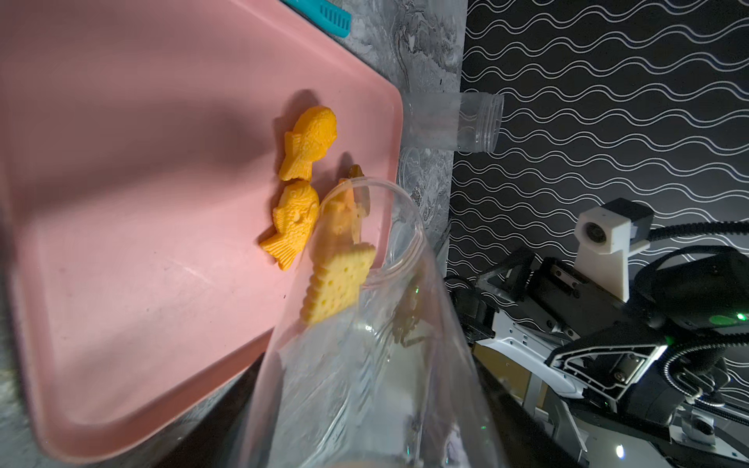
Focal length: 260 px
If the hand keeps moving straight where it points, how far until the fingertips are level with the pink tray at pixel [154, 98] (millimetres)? 64 millimetres
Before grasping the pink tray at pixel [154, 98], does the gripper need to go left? yes
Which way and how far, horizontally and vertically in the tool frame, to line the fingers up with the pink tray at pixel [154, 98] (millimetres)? left by 95 millimetres, up by 81 millimetres
